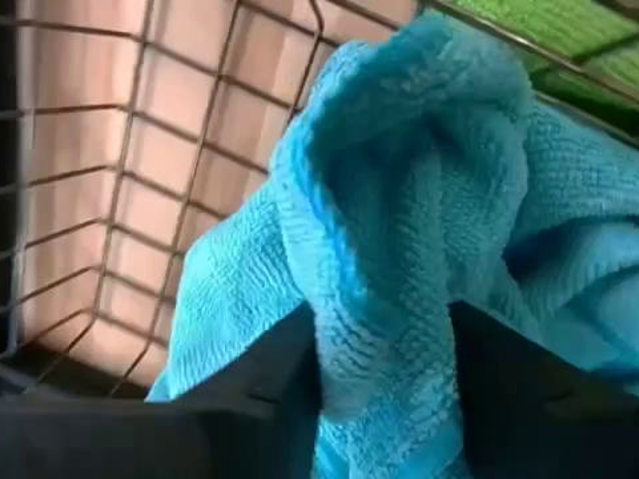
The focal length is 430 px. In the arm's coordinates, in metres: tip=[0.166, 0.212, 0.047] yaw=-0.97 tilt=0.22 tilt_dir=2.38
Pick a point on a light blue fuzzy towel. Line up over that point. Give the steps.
Light blue fuzzy towel: at (453, 268)
Where the gripper would land: (388, 318)
Gap right in the image ≈ 0.014 m
Gap up in the image ≈ 0.021 m
Image right, in the arm's axes = (cos(yaw), sin(yaw)) = (cos(-0.97), sin(-0.97)) = (0.565, -0.825)
Image up, in the arm's axes = (-sin(yaw), cos(yaw)) = (0.825, 0.565)
Move = gap right × image right + gap up × image up = 0.014 × (0.565, -0.825) + 0.021 × (0.825, 0.565) = (0.025, 0.000) m
Goal = tip + move = (0.166, 0.212) + (0.025, 0.000) = (0.191, 0.212) m
Length of the move = √(0.025² + 0.000²) = 0.025 m
Lined up before moving (within 0.02 m)? 0.025 ≥ 0.02, so no
